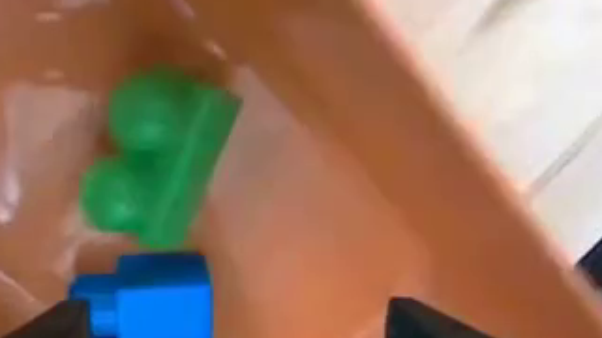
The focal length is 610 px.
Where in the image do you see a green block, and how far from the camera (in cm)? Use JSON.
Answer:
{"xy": [154, 156], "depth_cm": 22.6}

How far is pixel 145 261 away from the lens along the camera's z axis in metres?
0.25

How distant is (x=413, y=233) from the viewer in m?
0.29

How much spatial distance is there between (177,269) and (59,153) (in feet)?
0.23

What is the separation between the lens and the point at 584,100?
0.30 meters

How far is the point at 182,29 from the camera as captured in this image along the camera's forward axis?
23.9cm

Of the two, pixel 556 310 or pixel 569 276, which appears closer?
pixel 569 276

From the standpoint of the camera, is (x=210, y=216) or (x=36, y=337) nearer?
(x=36, y=337)

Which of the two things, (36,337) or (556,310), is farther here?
(556,310)

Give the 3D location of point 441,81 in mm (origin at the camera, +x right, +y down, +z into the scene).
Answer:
(57, -36, 275)

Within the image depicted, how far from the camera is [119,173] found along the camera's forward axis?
0.748 feet

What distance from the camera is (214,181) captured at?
0.860 feet

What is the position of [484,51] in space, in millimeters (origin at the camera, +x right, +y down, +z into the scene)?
(74, -48, 276)

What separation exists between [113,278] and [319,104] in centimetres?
11.4

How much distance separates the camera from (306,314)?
0.30 meters

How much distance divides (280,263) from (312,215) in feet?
0.09

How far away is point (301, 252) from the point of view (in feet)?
0.94

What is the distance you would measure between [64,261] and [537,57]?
222mm
